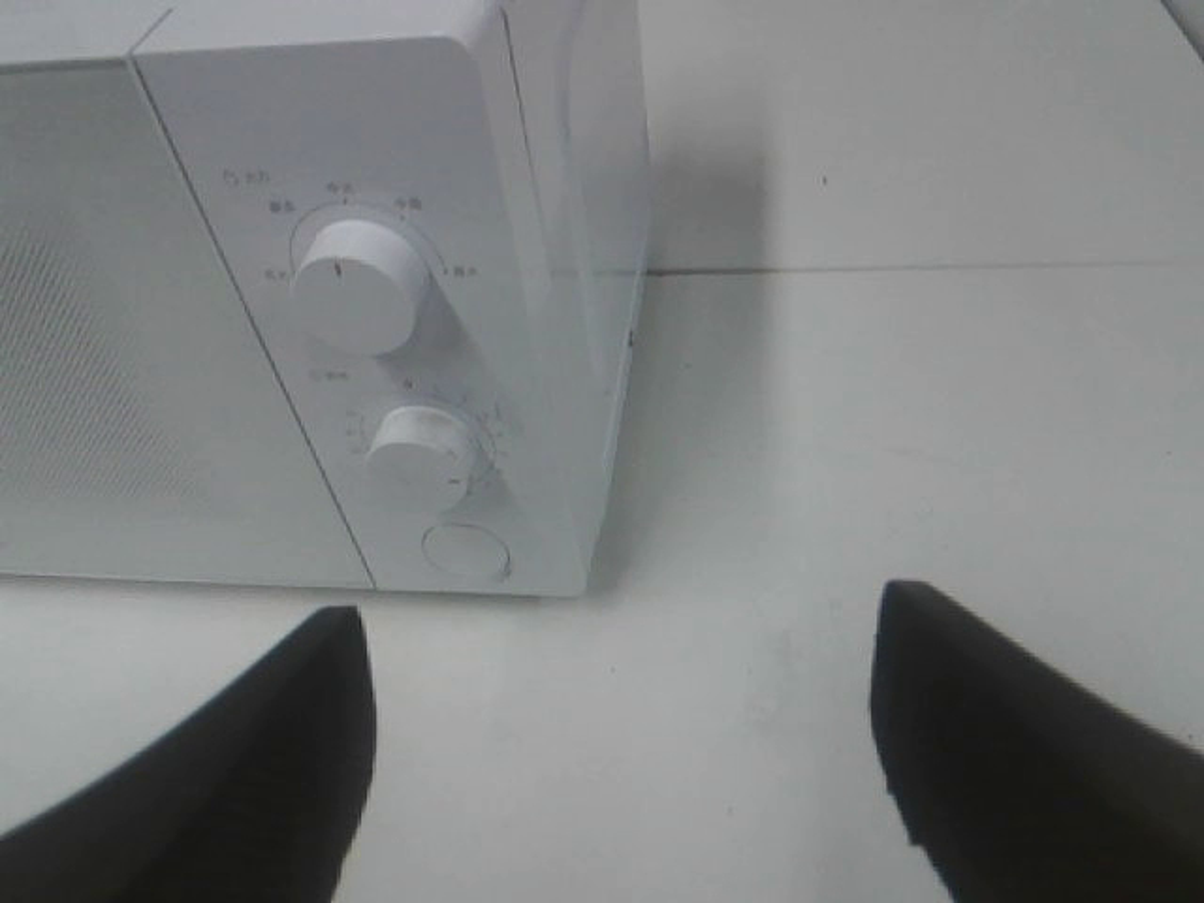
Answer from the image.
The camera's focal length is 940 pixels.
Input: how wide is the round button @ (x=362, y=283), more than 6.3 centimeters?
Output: No
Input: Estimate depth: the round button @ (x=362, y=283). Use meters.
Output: Around 0.269 meters
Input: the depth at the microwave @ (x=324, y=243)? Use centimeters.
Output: Around 27.0 centimeters
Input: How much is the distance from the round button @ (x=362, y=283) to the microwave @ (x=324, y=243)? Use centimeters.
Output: Around 1.6 centimeters
